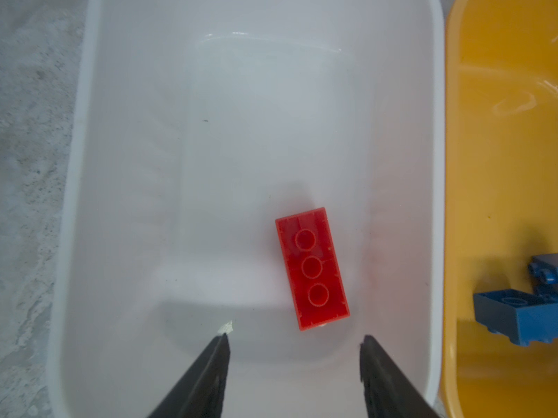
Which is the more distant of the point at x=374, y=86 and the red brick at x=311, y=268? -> The point at x=374, y=86.
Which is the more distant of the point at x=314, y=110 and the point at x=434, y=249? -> The point at x=314, y=110.
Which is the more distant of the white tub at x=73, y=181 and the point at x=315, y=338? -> The point at x=315, y=338.
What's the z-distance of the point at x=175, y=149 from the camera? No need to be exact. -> About 17 cm from the camera.
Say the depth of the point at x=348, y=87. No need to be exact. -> The depth is 17 cm.
